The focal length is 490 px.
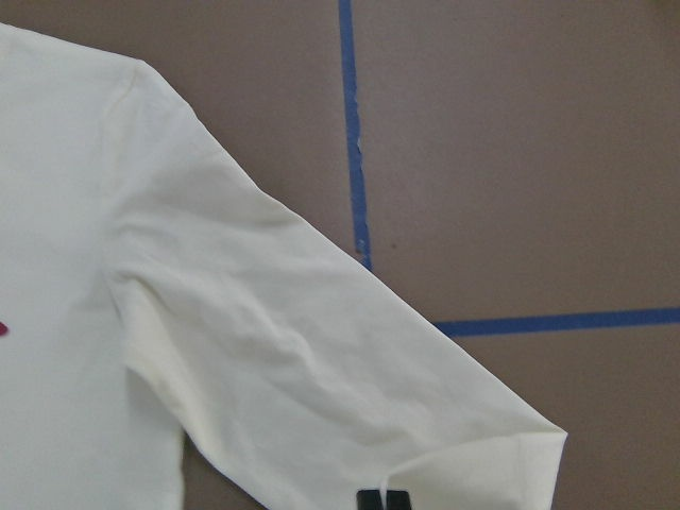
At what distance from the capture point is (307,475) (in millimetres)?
278

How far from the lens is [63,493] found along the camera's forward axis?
277mm

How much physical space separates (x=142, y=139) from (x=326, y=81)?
141mm

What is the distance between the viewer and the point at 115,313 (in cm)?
31.3

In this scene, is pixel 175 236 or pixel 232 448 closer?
pixel 232 448

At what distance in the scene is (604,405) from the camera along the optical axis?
0.960 ft

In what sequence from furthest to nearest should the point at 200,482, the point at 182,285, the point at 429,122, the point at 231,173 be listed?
the point at 429,122 → the point at 231,173 → the point at 182,285 → the point at 200,482

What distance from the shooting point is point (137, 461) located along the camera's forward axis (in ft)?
0.926

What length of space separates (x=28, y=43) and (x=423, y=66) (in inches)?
12.22

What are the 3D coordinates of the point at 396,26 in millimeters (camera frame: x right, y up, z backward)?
(44, 179, -387)

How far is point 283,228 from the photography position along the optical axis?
0.323 meters

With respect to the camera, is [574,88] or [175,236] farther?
[574,88]

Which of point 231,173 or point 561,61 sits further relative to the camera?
point 561,61

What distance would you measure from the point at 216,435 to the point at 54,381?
0.106 meters

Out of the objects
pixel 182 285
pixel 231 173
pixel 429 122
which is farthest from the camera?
pixel 429 122

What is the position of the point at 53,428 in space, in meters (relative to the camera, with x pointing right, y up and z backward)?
(-0.170, -0.104, -0.289)

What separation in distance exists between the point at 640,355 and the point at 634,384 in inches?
0.73

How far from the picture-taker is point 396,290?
316 millimetres

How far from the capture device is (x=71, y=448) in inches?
11.22

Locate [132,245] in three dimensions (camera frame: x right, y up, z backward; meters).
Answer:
(-0.137, 0.005, -0.322)

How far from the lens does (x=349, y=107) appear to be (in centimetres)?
36.3

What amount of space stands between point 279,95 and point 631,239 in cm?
26.6

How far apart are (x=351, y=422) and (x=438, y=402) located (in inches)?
2.06
